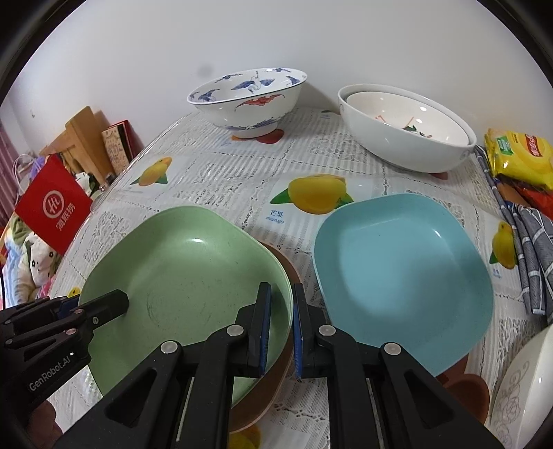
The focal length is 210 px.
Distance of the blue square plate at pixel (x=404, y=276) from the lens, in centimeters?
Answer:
14.5 cm
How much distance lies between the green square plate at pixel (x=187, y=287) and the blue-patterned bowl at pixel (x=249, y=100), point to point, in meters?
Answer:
0.207 m
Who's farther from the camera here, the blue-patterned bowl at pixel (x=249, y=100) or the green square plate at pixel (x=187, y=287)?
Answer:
the blue-patterned bowl
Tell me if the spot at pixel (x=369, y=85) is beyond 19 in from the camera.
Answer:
nope
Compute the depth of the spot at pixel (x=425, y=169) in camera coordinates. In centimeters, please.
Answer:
19.1 cm
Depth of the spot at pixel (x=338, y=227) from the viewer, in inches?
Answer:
6.4 in
